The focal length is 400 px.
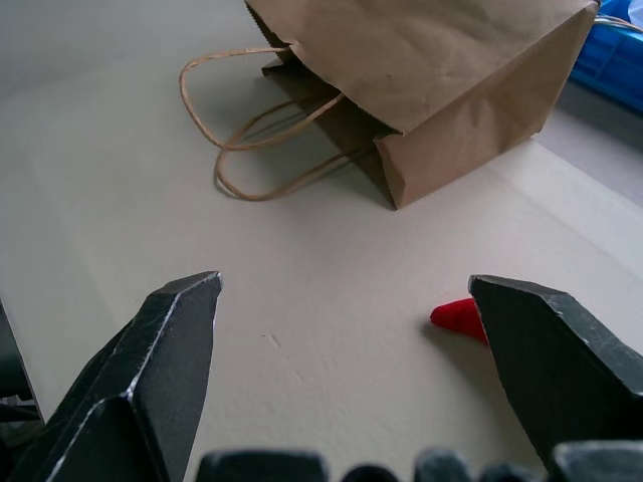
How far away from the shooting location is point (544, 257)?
0.22 m

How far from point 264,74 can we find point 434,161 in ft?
0.59

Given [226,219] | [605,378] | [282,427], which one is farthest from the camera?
[226,219]

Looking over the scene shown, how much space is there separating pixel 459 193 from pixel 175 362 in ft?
0.74

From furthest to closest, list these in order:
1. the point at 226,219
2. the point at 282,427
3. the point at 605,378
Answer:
the point at 226,219 → the point at 282,427 → the point at 605,378

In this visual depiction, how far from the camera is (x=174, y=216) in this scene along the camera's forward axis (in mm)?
249

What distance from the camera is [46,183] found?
26.9 cm

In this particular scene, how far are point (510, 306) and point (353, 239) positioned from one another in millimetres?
151

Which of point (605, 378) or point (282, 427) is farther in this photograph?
point (282, 427)

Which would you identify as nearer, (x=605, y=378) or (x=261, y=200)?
(x=605, y=378)

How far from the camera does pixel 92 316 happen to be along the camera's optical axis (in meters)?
0.21

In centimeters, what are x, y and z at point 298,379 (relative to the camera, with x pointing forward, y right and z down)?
(18.4, -0.8, 6.4)

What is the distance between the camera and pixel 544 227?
237 mm

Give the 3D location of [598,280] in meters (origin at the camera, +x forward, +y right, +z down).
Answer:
(0.214, 0.154, 0.022)

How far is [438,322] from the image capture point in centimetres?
19.7

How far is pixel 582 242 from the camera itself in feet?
0.76

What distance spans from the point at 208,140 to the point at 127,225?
8.7 cm

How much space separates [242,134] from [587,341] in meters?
0.27

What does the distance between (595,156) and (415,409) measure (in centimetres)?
22.4

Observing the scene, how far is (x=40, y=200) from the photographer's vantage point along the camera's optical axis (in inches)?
10.21

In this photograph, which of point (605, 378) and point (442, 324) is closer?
point (605, 378)

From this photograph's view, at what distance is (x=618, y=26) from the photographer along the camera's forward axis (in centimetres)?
28.5

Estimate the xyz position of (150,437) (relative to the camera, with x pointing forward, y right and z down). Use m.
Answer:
(0.061, -0.026, 0.031)
